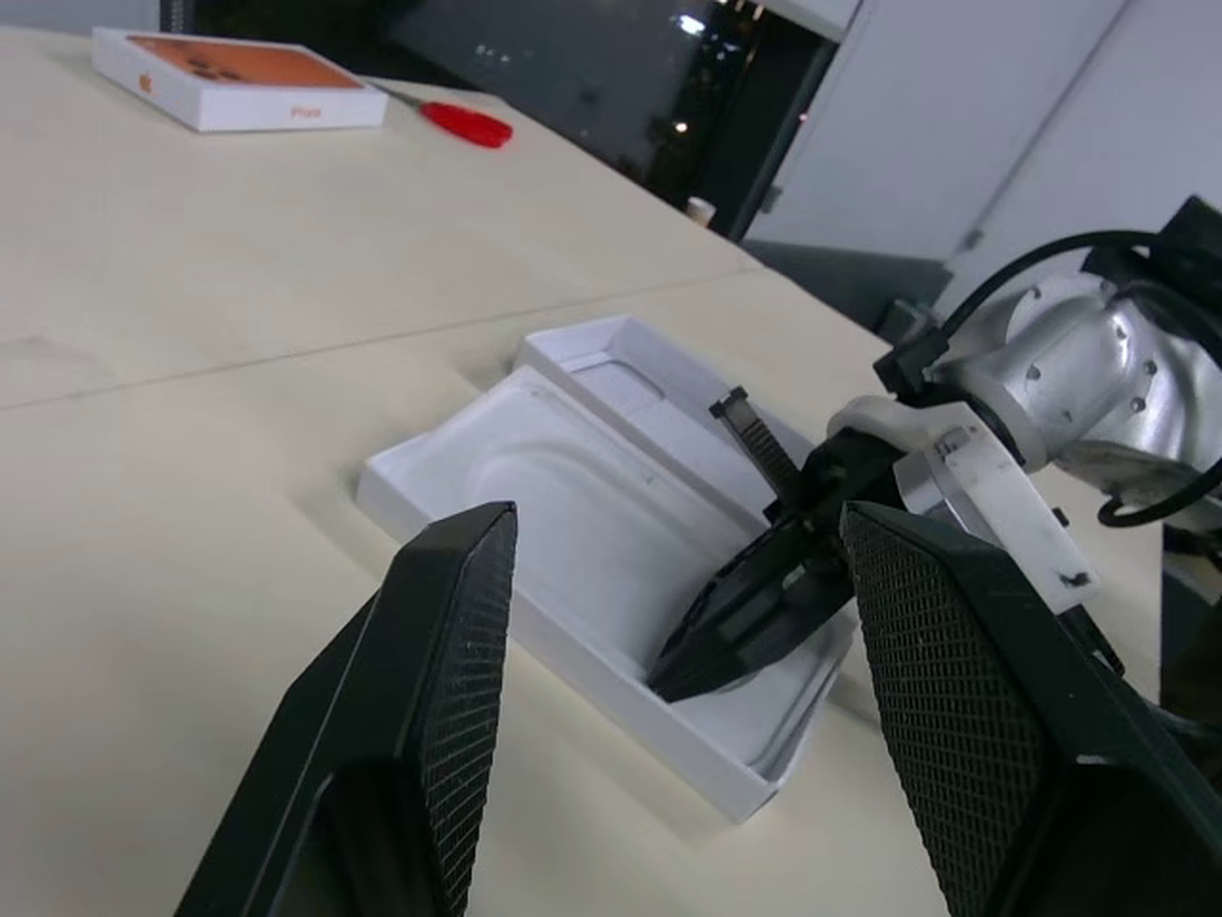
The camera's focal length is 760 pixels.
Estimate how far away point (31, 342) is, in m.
0.28
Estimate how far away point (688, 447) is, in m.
0.39
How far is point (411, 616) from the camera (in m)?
0.07
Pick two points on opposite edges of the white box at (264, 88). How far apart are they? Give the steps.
Physical span ≈ 20.2 cm
Edge pixels: (104, 75), (387, 99)
Apparent span = √((387 − 104)² + (99 − 75)²) = 284 px
